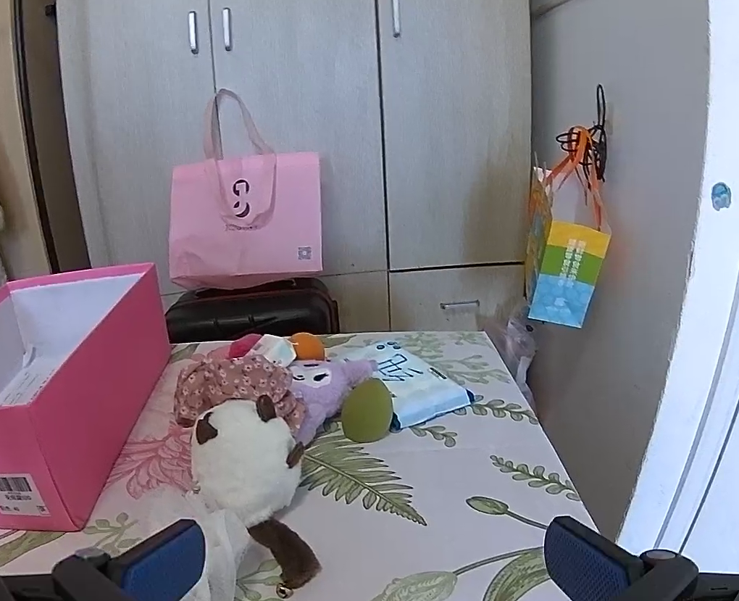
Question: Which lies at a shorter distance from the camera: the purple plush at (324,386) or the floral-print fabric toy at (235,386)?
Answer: The floral-print fabric toy

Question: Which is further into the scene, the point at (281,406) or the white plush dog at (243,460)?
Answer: The point at (281,406)

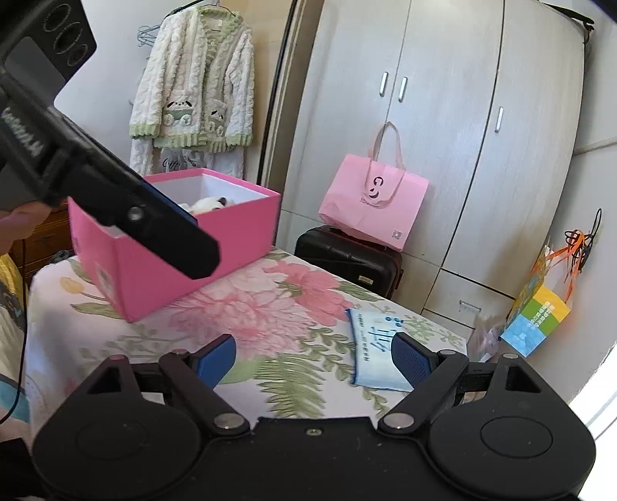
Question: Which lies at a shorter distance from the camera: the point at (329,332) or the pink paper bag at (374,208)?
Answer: The point at (329,332)

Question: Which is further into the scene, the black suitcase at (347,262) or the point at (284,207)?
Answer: The point at (284,207)

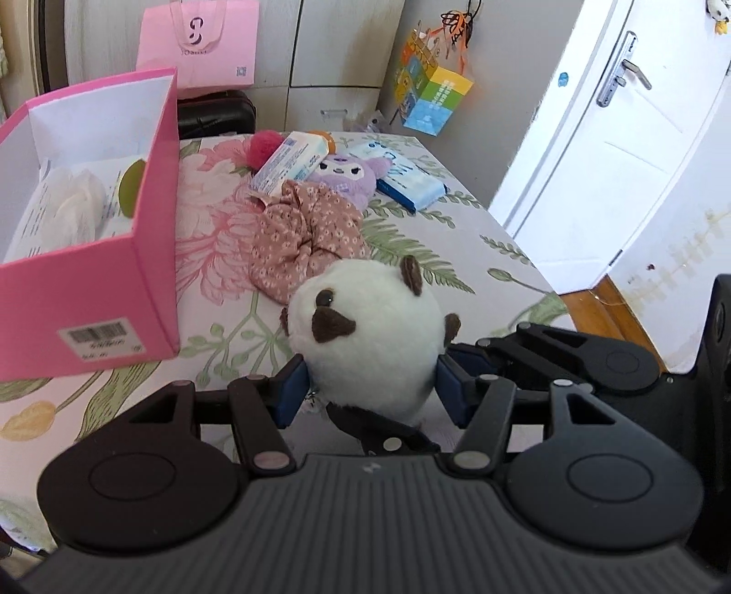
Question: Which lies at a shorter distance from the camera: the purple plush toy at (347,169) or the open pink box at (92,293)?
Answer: The open pink box

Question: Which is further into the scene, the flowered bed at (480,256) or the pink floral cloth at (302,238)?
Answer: The flowered bed

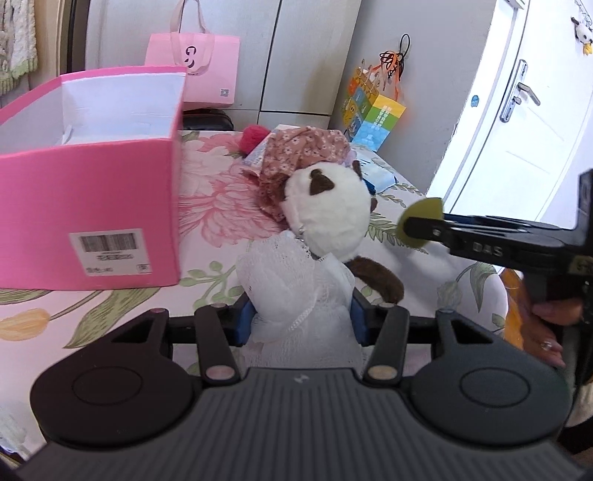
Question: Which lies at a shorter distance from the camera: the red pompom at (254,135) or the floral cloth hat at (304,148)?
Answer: The floral cloth hat

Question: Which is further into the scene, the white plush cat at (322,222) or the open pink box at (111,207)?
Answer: The white plush cat

